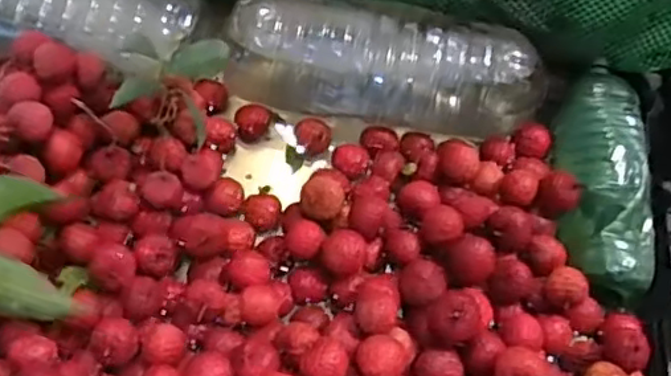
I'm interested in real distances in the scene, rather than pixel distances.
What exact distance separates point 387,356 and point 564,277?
15.2cm

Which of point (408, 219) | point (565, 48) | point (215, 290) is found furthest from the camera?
point (565, 48)

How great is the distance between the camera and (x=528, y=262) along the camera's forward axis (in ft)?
1.910

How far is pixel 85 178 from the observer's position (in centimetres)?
58.8

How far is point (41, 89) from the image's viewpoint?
57.2 cm

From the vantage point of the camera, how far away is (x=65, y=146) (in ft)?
1.860

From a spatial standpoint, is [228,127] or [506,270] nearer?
[506,270]

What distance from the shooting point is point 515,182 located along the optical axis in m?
0.613

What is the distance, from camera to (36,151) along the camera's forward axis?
0.564 m

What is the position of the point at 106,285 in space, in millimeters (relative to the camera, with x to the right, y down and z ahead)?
(-170, 72, 538)

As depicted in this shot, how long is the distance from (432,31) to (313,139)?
0.454 ft

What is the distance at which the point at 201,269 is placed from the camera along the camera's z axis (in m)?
0.572

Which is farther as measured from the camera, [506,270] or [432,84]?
[432,84]

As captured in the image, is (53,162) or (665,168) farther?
(665,168)

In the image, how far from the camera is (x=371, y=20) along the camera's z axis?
0.638 m

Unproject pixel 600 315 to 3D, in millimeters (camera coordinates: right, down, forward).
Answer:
(202, 98, 573)

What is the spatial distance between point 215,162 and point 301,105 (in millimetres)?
96

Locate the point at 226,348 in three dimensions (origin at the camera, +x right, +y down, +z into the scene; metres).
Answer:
(-0.079, 0.117, 0.528)

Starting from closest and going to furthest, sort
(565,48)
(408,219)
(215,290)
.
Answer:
(215,290) → (408,219) → (565,48)

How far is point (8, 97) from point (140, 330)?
21.1cm

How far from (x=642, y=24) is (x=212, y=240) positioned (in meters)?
0.408

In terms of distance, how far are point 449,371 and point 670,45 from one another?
13.71 inches

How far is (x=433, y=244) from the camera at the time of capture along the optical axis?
23.04 inches
